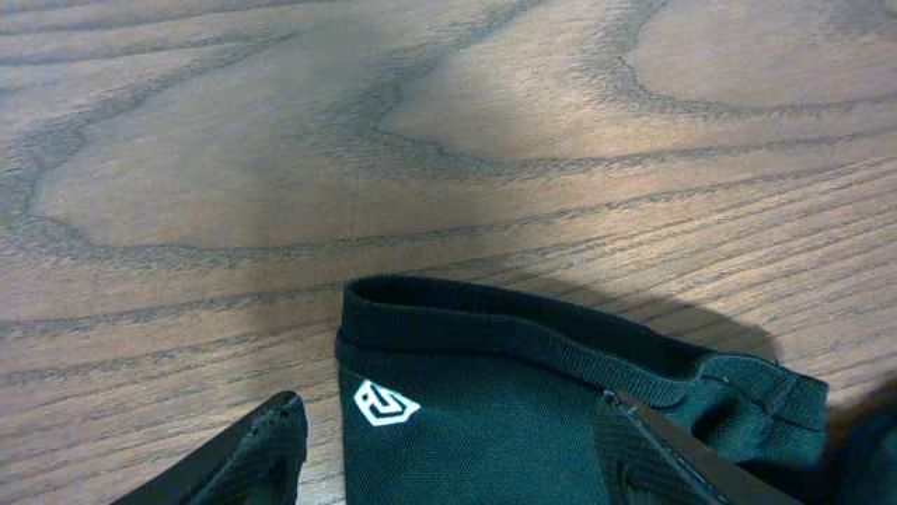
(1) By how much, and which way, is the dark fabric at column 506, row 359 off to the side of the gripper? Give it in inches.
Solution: 0.7 in to the right
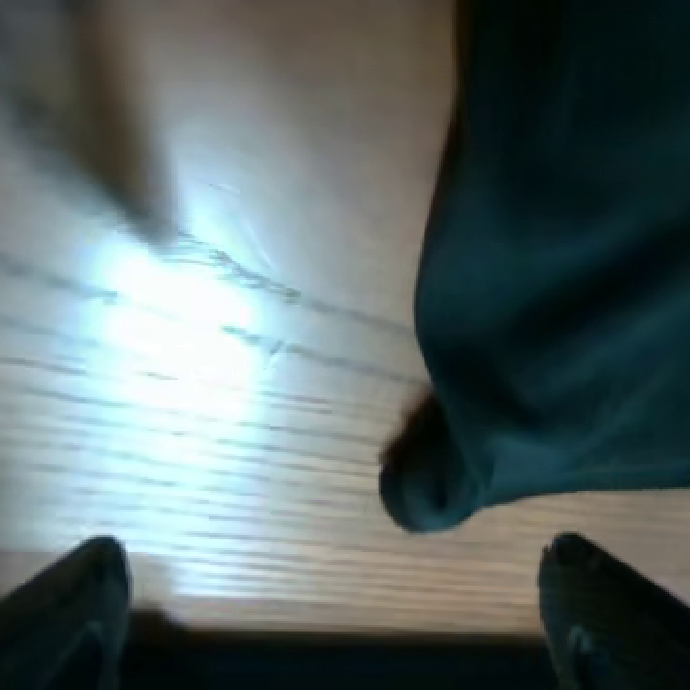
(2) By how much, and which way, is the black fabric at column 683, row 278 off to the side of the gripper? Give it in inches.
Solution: 3.2 in to the right
